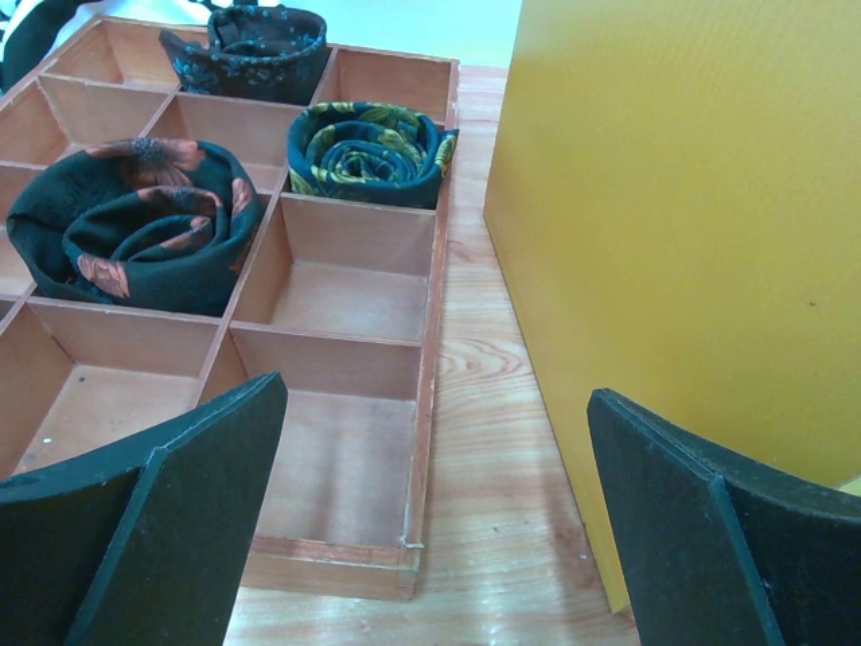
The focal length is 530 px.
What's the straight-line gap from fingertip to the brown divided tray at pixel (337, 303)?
152 mm

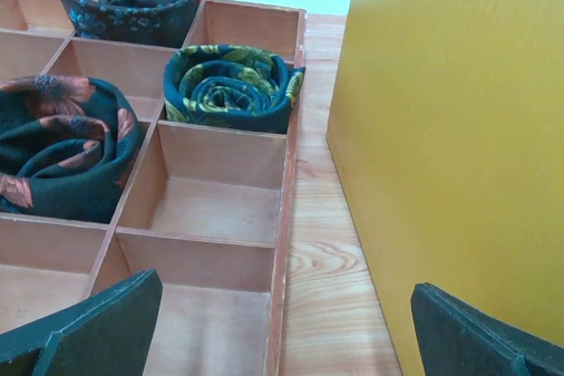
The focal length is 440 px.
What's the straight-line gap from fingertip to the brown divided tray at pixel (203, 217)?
148 mm

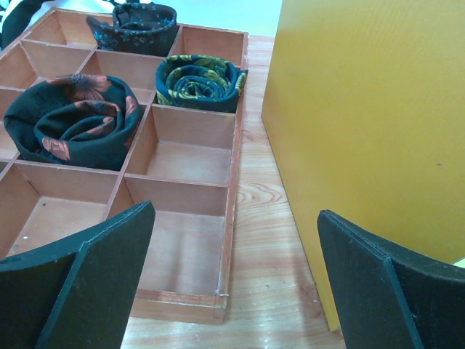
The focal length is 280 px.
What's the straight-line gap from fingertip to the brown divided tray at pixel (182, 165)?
150 mm

